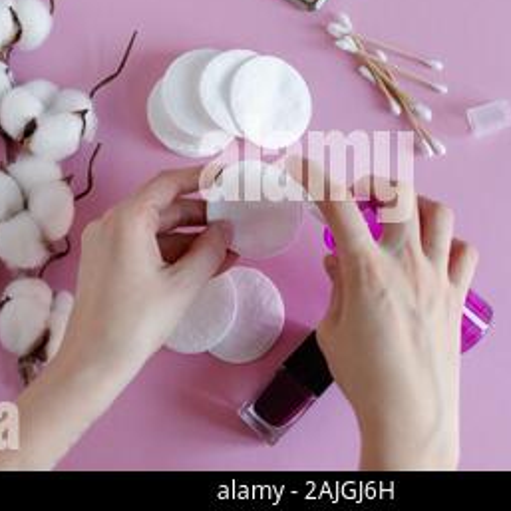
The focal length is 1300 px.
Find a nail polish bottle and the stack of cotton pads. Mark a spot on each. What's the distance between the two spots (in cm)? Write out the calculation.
Nail polish bottle: pixel (289, 392), depth ≈ 77.6 cm
Stack of cotton pads: pixel (227, 102), depth ≈ 80.0 cm
Offset in the image plane ≈ 17.9 cm
Depth offset = 80.0 − 77.6 = 2.4 cm
Straight-line distance = √(offset in the image plane² + depth offset²) = √(17.9² + 2.4²) = 18.1 cm
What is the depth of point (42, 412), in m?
0.672
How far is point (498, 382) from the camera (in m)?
0.806
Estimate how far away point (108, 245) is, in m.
0.693
